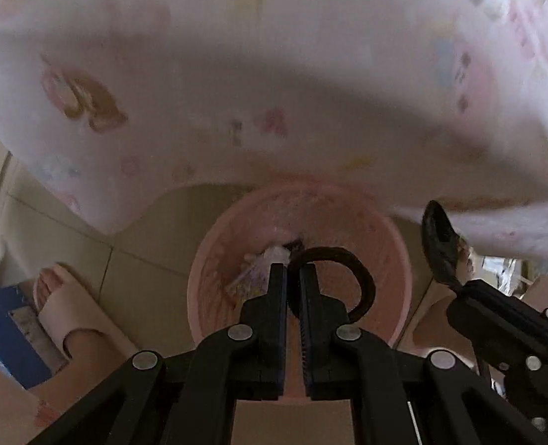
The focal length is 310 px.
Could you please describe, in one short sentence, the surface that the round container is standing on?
It is standing on a light-coloured tiled floor.
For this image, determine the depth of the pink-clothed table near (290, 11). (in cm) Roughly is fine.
9 centimeters
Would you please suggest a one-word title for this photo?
Disposal
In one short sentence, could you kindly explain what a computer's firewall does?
A firewall monitors network traffic and blocks connections that its rules don't allow.
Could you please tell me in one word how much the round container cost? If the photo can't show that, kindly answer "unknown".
Unknown
